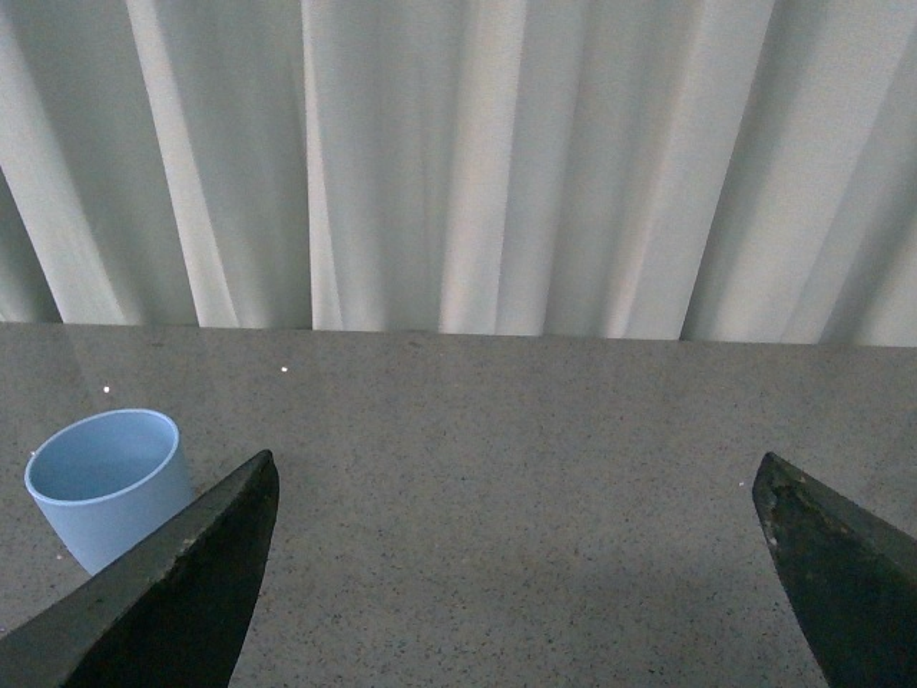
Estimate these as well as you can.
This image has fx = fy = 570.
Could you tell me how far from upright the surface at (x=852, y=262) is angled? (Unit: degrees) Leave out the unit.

6

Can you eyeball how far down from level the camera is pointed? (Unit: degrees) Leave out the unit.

30

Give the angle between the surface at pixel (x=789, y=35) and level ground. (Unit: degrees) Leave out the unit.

83

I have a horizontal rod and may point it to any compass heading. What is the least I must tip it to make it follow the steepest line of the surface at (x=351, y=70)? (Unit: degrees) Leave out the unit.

85

